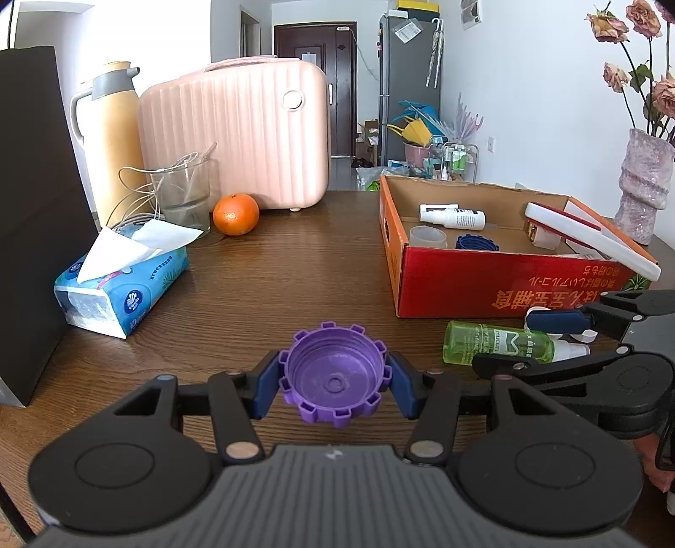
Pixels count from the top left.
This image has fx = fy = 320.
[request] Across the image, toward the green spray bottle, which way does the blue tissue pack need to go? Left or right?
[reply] right
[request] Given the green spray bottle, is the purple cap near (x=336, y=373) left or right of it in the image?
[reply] left
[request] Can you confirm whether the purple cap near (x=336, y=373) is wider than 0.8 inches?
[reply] yes
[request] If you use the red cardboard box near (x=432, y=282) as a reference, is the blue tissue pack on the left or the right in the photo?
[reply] left
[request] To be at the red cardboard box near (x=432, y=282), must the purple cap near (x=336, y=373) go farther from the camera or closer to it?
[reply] farther
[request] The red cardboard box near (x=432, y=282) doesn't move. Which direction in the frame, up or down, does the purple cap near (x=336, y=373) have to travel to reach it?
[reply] up
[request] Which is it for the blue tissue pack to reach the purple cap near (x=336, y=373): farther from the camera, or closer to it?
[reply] closer
